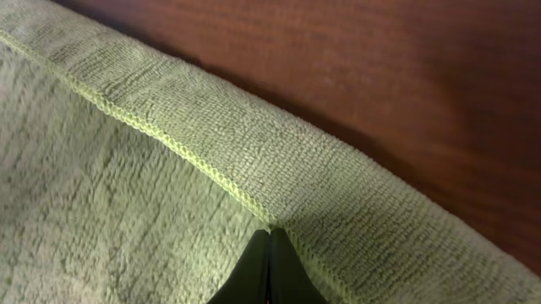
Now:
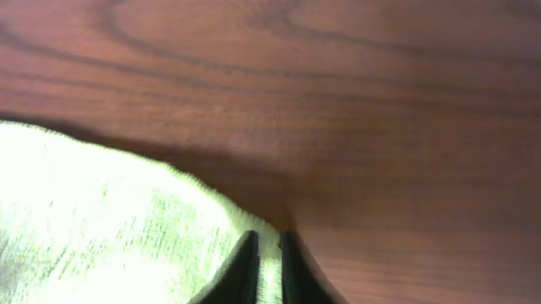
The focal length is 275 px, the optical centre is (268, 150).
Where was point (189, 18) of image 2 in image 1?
out of view
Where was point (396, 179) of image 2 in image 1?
out of view
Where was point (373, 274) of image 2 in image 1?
out of view
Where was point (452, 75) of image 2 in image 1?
out of view
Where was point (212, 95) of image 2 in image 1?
out of view
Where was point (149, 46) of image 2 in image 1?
out of view
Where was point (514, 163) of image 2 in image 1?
out of view
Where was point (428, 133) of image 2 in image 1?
out of view
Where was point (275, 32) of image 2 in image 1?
out of view
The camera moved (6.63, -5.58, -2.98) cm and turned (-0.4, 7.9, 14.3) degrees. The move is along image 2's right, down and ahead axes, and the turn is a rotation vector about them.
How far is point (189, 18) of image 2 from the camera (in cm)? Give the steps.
Match in image 1: out of view, so can't triangulate
Depth ≈ 16.2 cm
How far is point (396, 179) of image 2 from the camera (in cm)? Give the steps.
Match in image 1: out of view, so can't triangulate
Depth ≈ 14.0 cm
